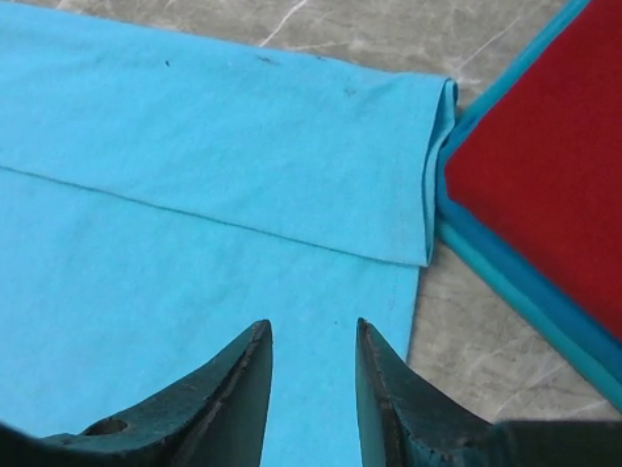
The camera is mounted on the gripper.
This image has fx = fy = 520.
Measured sideways from the fingers, the position of the turquoise cloth at column 584, row 342 is 5 inches to the right.
Depth-wise, along the approach, the turquoise cloth at column 584, row 342 lies in front of the fingers by 2 inches.
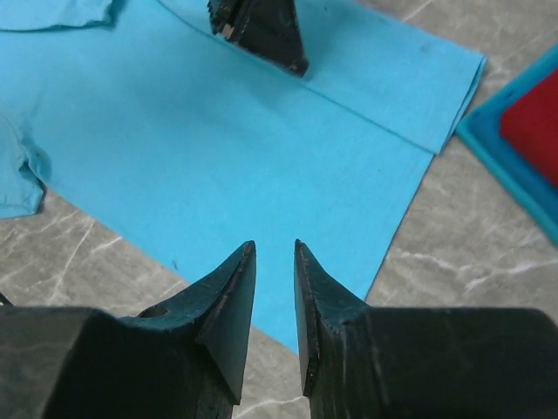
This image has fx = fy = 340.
Measured sideways from the fingers, the position of the cloth at column 196, row 148 is 4 inches to the left.
Depth-wise, along the approach, the cloth at column 196, row 148 lies in front of the fingers by 8 inches.
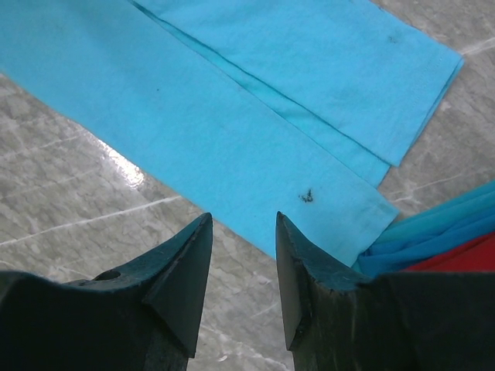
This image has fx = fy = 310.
Measured sideways from the fingers, the position of the turquoise cloth at column 438, row 229 is 6 inches to the right.
Depth-wise, along the approach, the turquoise cloth at column 438, row 229 lies in front of the fingers by 2 inches.
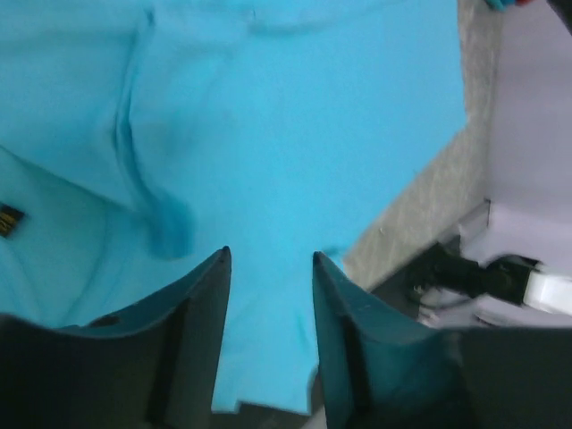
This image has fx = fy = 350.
Measured sideways from the fingers, the position of the turquoise cloth at column 173, row 131 is 3 inches to the left.
Depth-wise, along the approach, the turquoise cloth at column 173, row 131 lies in front of the fingers by 5 inches.
